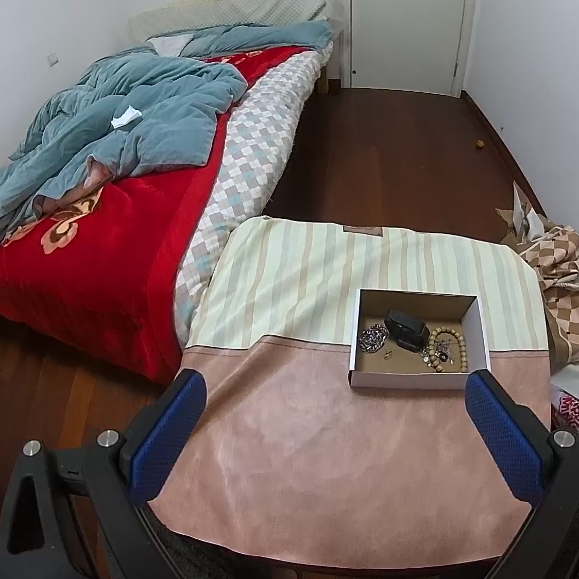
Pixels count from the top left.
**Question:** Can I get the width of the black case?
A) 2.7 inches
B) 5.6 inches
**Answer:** A)

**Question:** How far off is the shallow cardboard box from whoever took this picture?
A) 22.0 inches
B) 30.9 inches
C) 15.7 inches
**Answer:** C)

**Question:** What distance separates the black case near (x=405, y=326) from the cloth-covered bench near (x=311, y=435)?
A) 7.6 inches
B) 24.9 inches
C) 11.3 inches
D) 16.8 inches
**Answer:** A)

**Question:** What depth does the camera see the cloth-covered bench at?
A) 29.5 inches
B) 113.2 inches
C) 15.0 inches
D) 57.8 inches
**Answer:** C)

